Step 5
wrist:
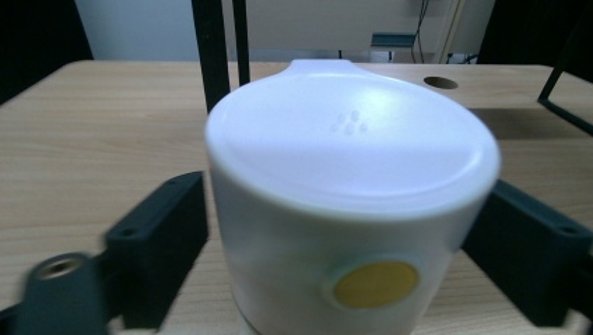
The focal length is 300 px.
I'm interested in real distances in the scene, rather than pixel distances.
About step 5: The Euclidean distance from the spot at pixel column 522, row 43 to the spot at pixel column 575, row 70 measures 23 cm.
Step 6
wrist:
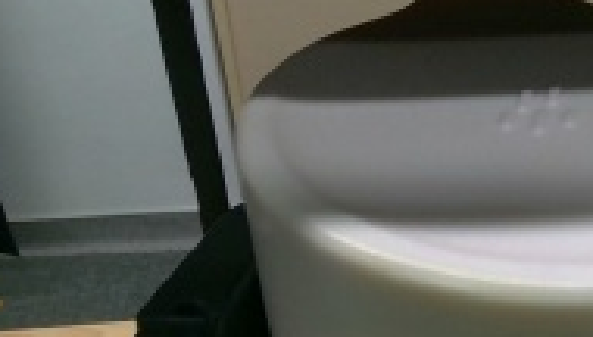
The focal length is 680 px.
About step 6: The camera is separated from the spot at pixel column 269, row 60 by 157 cm.
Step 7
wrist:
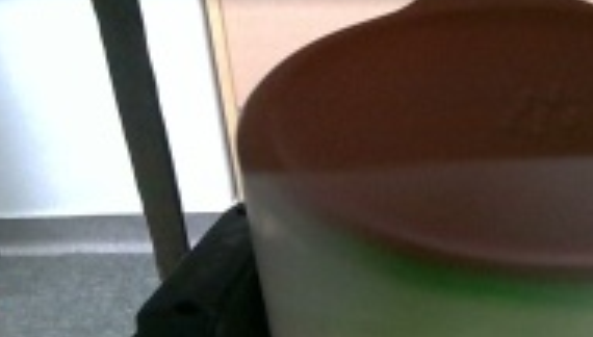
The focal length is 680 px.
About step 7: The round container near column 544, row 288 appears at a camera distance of 5 cm.
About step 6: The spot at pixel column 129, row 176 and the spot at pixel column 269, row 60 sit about 44 cm from each other.
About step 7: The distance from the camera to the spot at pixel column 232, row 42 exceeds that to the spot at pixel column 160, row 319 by 143 cm.
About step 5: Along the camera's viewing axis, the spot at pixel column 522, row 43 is 124 cm out.
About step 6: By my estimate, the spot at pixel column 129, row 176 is 169 cm from the camera.
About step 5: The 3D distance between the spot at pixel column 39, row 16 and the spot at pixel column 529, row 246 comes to 150 cm.
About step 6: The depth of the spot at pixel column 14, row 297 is 162 cm.
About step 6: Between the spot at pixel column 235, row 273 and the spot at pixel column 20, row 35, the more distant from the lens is the spot at pixel column 20, row 35.
